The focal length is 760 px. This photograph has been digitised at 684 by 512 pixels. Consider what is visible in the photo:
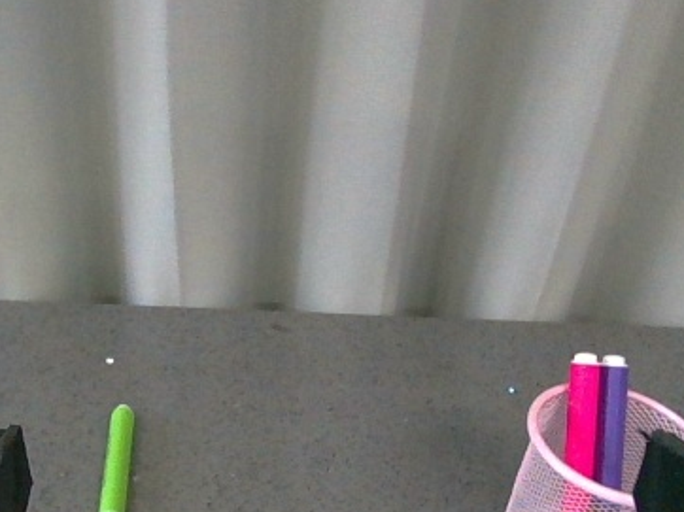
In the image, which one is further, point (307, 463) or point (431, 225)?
point (431, 225)

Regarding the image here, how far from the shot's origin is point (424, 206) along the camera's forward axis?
0.65 metres

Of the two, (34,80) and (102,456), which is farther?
(34,80)

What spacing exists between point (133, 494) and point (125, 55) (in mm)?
316

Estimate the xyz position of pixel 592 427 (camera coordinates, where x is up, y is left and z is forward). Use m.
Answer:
(-0.088, -0.126, 0.393)

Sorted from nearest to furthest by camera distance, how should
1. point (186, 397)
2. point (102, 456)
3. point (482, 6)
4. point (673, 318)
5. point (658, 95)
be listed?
point (102, 456), point (186, 397), point (482, 6), point (658, 95), point (673, 318)

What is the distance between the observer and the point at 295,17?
0.56 metres

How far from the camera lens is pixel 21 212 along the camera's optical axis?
59.8cm

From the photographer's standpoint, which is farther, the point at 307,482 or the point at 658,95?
the point at 658,95

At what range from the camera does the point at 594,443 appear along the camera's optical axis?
391 mm

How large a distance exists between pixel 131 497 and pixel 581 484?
0.26 metres

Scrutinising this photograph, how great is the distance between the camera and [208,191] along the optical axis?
0.60m

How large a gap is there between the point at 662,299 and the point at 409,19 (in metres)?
0.35

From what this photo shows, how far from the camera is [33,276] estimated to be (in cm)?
63.1

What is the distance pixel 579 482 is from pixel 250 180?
353 mm

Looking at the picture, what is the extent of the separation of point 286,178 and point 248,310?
11.9 cm

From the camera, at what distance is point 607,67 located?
0.56 m

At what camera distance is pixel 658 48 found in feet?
1.99

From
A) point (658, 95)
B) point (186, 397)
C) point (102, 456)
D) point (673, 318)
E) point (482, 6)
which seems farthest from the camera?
point (673, 318)

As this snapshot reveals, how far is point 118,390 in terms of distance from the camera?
0.54 m

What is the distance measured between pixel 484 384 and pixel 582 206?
16.7 centimetres

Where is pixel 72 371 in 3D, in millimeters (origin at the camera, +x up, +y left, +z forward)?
(-87, 204, 549)

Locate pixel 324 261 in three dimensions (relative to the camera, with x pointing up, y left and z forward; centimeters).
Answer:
(-0.5, 1.7, 65.1)
